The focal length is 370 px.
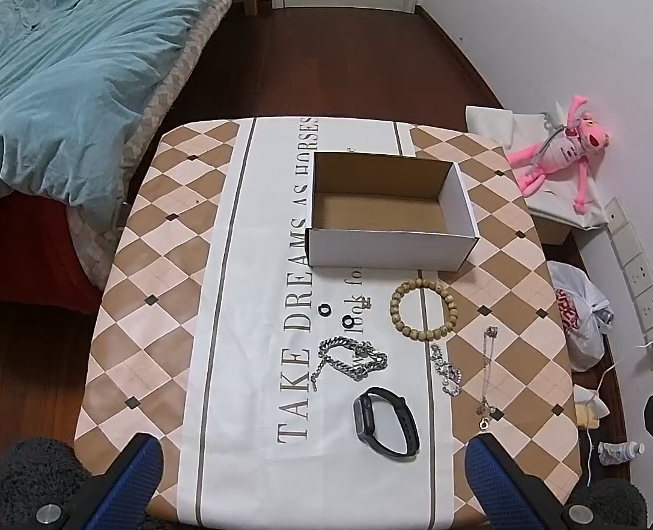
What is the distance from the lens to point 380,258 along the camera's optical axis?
40.5 centimetres

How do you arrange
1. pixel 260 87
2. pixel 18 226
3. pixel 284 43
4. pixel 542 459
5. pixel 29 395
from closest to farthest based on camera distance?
pixel 542 459
pixel 18 226
pixel 29 395
pixel 260 87
pixel 284 43

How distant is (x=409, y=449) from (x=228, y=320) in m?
0.228

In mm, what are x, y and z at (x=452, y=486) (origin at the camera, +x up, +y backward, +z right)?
(-208, -295, 126)

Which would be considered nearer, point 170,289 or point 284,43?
point 170,289

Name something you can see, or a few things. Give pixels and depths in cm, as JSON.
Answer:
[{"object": "empty box", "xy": [391, 213], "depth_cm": 46.5}, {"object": "table", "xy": [164, 305], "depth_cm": 38.5}]

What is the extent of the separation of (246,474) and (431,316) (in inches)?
9.98

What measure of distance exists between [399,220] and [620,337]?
0.754m

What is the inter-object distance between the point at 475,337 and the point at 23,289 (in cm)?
83.9

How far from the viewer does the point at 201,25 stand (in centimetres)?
87.5

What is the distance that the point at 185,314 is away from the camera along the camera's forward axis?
1.249 feet

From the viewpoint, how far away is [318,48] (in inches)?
64.50

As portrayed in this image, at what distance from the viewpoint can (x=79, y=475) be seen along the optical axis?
263 millimetres

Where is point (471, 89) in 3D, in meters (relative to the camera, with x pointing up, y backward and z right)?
(0.859, -1.518, 0.678)

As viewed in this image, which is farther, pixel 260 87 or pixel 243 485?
pixel 260 87

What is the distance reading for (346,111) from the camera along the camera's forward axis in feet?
4.336

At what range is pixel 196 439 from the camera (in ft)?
1.017

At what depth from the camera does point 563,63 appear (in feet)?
2.814
